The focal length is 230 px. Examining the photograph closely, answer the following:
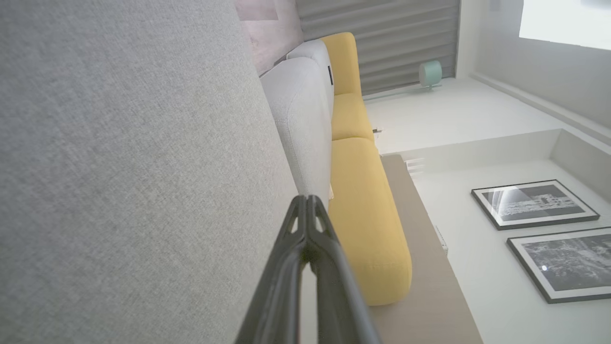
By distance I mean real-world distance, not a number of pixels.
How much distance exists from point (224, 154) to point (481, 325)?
1464mm

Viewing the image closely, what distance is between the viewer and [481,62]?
3.147 meters

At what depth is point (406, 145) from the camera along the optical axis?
6.917 feet

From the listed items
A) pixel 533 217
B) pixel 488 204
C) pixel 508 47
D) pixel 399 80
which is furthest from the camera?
pixel 399 80

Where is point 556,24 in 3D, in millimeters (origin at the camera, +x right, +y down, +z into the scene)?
(2183, -1369, 1848)

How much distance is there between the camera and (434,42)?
10.598 ft

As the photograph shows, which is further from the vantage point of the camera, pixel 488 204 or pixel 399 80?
pixel 399 80

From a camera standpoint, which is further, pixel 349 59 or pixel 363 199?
pixel 349 59

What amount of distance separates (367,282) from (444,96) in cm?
292.5

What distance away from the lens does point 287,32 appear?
7.560 ft

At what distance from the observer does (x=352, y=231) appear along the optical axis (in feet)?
3.273

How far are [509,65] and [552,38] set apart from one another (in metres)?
0.737

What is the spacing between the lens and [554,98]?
2.068 meters

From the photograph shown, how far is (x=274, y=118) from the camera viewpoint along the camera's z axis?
65.1cm

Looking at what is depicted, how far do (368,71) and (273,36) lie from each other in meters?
2.192

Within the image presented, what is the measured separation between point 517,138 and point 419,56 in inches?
82.55

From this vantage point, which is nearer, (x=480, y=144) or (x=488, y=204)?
(x=488, y=204)

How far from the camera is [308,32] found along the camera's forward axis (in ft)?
10.895

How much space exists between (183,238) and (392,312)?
1077 millimetres

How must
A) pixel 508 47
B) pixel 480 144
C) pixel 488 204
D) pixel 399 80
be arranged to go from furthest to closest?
pixel 399 80
pixel 508 47
pixel 480 144
pixel 488 204

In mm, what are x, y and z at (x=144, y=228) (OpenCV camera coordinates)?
(-99, 29, 141)

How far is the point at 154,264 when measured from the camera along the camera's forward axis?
0.145 metres

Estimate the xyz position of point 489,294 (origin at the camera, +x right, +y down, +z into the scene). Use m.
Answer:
(0.982, 0.599, 1.196)
